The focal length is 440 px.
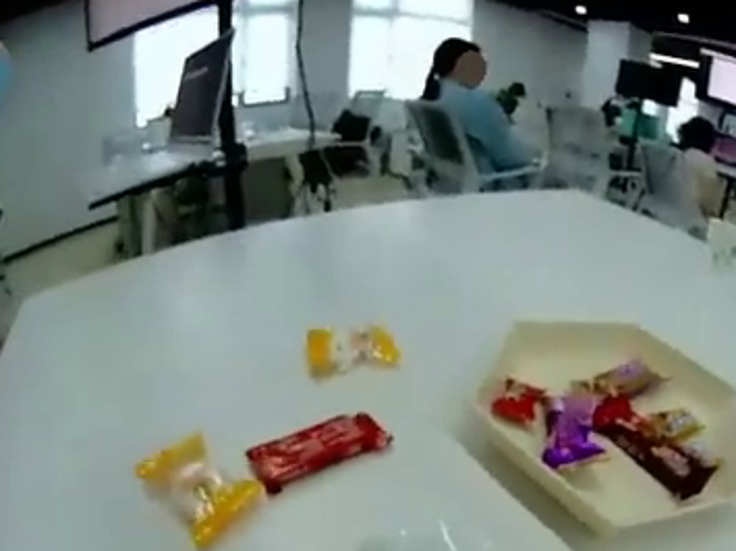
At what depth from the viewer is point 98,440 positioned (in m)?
0.265

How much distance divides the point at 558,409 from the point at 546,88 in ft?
21.509

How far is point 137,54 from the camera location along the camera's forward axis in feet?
11.837

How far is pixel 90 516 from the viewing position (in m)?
0.203

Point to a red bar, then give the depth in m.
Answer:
(314, 450), 0.240 m

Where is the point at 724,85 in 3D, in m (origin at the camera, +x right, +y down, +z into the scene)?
(2.001, -1.322, 1.823)

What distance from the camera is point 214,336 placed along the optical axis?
390 mm

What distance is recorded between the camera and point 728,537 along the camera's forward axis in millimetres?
161

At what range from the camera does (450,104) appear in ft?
5.599

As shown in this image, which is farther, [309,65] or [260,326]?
[309,65]

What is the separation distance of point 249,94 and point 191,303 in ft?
15.118

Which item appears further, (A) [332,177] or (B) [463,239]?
(A) [332,177]

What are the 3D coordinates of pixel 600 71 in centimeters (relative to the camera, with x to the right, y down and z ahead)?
(300.6, -305.8, 506.9)

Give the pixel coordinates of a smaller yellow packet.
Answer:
(351,349)

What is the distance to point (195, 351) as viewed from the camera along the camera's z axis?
0.367 m

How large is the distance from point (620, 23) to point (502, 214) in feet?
19.712

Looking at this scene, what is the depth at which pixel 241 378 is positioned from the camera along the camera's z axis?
329mm

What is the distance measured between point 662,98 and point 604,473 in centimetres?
382.2

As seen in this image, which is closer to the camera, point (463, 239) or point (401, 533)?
point (401, 533)

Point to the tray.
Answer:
(718, 475)
